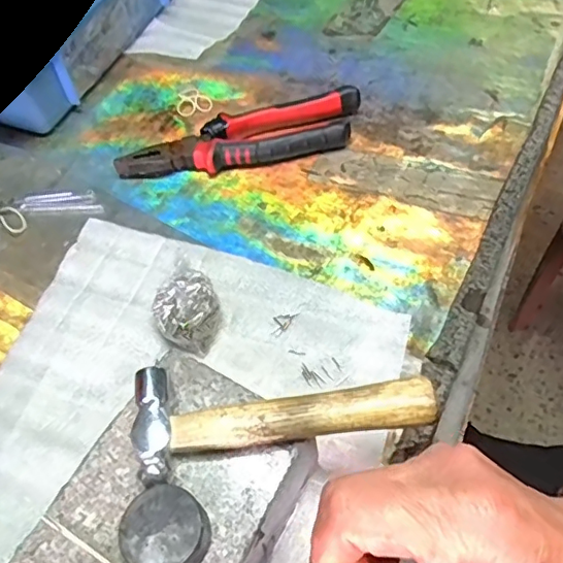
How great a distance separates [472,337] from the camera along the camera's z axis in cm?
38.7

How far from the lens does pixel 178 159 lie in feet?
1.616

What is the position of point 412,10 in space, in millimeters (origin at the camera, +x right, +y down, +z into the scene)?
(139, -287, 613)

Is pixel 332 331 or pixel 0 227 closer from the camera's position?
pixel 332 331

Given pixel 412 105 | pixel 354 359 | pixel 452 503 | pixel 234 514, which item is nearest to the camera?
pixel 452 503

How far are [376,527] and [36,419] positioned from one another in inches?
10.75

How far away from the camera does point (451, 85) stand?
1.763 ft

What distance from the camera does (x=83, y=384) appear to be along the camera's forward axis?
1.282 feet

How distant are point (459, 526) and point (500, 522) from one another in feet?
0.043

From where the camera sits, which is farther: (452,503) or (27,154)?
(27,154)

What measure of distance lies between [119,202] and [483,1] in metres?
0.436

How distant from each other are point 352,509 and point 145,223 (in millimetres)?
341

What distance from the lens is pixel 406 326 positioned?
0.393 m

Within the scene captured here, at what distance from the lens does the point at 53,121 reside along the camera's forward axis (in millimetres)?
542

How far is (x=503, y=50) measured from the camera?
1.853 ft

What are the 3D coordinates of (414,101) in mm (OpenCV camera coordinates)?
(122, -166, 532)

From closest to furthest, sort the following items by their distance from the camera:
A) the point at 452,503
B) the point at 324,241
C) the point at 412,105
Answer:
1. the point at 452,503
2. the point at 324,241
3. the point at 412,105

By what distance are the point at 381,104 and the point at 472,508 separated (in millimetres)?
428

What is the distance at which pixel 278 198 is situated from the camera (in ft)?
1.553

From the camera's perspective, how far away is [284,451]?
293mm

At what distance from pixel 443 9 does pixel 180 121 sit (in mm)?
305

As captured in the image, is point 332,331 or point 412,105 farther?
point 412,105

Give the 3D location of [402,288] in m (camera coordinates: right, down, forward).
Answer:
(0.087, 0.005, 0.417)
